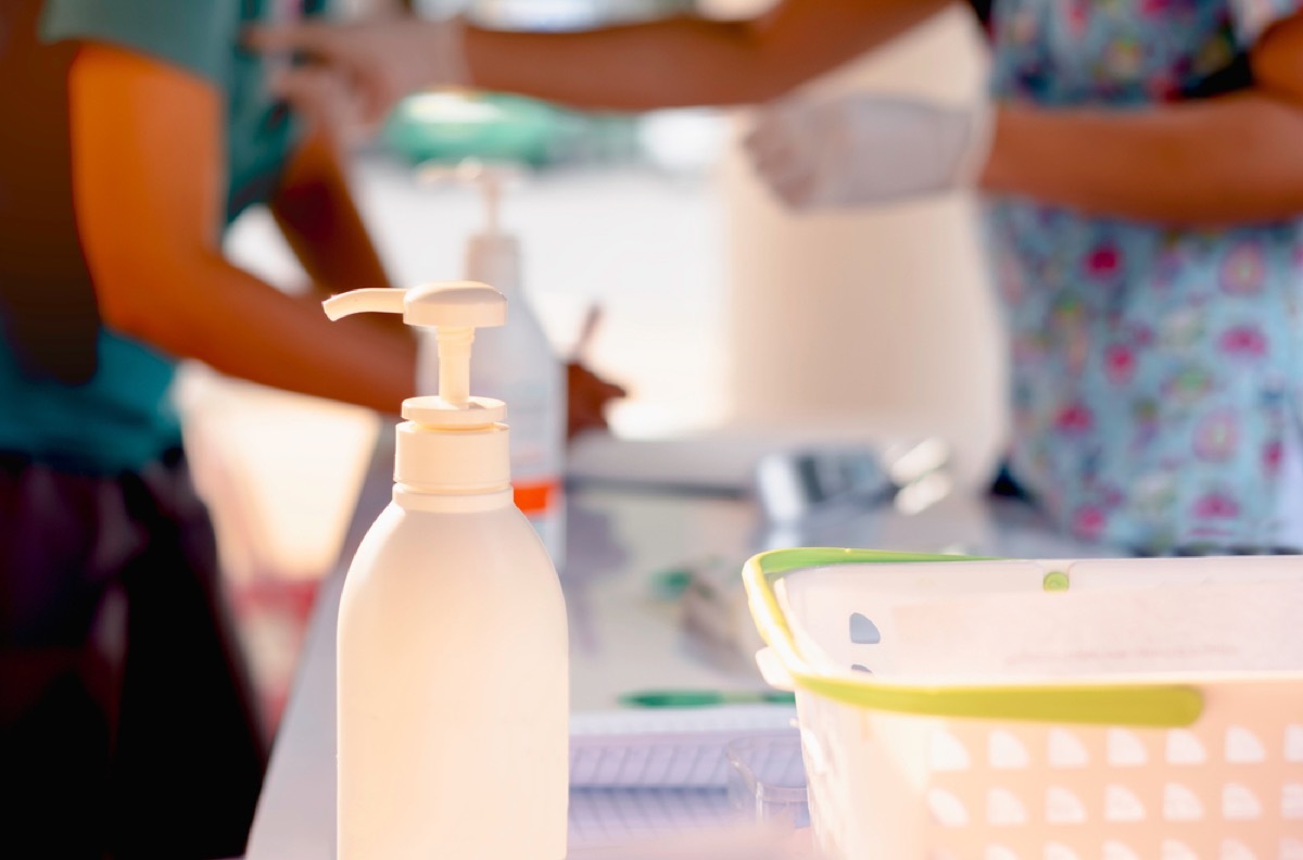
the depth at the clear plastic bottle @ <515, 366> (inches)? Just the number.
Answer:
40.6
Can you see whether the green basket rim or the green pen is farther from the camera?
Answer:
green pen
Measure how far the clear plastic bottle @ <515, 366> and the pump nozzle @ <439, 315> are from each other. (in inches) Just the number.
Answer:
13.3
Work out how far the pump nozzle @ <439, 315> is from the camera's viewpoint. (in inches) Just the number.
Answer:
27.2
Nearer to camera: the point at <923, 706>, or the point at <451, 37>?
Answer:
point at <923, 706>
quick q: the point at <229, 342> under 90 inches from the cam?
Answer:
yes
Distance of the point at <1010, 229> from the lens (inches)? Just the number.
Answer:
53.3
